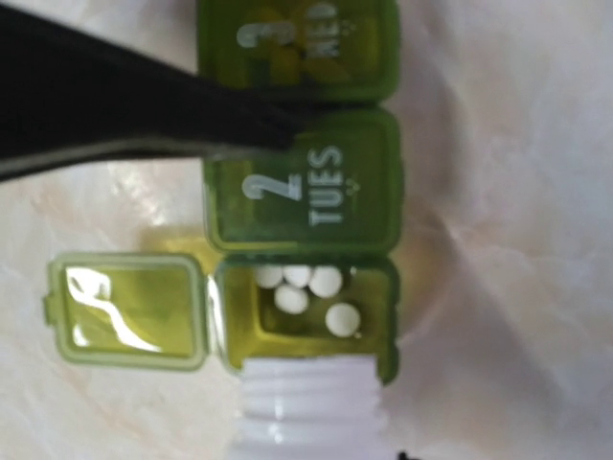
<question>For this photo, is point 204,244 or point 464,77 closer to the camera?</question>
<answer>point 464,77</answer>
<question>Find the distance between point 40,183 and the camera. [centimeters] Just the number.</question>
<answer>13.7</answer>
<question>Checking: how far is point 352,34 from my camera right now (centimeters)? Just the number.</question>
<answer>8.7</answer>
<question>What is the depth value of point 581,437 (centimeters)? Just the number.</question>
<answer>11.2</answer>
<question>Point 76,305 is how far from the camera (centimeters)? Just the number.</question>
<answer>11.2</answer>
